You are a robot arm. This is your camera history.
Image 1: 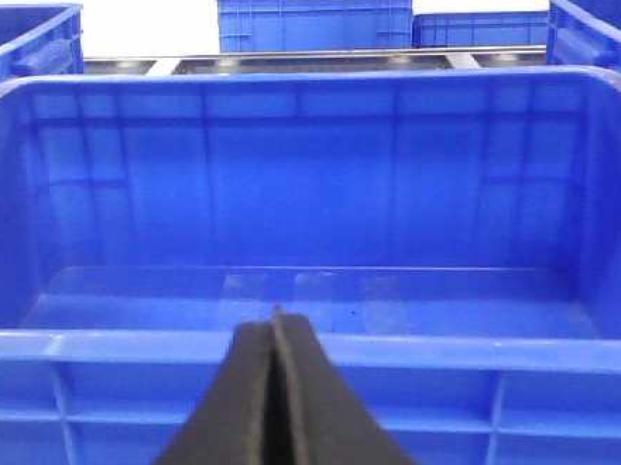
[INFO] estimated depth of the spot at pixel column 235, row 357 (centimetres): 10
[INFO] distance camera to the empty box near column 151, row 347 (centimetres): 22
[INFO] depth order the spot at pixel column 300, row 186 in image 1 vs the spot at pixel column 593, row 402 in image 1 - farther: spot at pixel column 300, row 186 in image 1
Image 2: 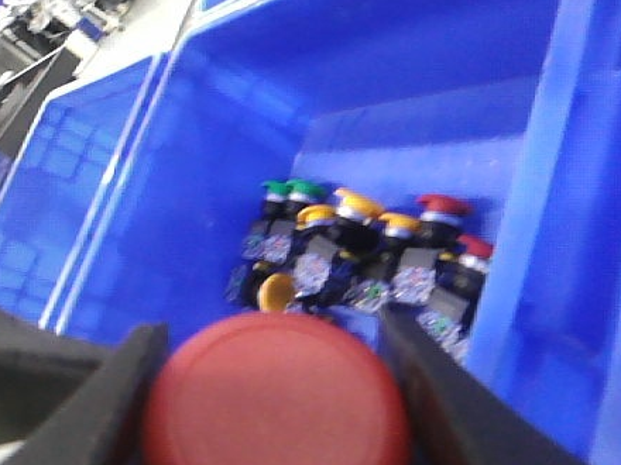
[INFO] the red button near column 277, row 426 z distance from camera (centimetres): 10
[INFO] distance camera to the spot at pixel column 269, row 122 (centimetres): 68
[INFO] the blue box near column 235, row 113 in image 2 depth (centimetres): 65
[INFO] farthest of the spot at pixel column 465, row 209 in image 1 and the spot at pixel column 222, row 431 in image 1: spot at pixel column 465, row 209 in image 1
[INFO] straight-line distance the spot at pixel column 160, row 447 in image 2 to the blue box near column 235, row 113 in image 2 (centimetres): 58
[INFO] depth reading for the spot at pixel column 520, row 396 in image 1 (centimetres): 22
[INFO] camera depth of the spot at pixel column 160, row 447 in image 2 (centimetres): 9
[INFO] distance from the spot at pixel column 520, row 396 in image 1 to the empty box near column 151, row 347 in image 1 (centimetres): 11
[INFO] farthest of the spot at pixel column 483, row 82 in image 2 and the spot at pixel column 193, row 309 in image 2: spot at pixel column 193, row 309 in image 2
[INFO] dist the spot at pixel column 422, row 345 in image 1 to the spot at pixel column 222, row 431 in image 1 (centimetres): 15
